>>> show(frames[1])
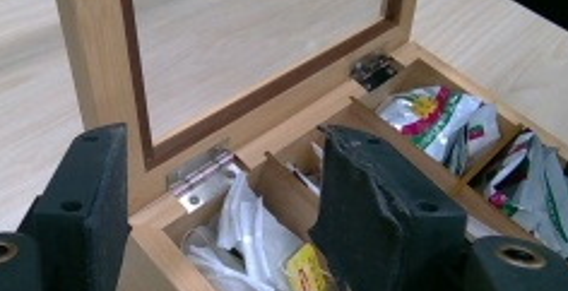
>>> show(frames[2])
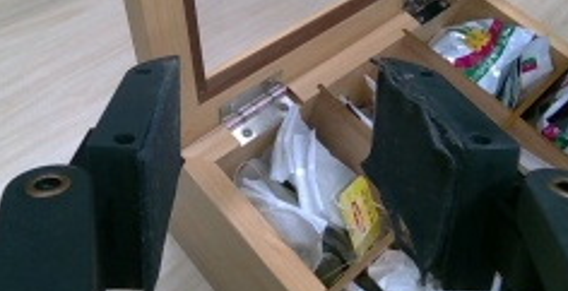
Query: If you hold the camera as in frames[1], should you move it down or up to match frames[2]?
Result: Down
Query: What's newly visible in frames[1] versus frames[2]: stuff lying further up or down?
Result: Up
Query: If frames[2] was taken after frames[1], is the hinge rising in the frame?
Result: Yes
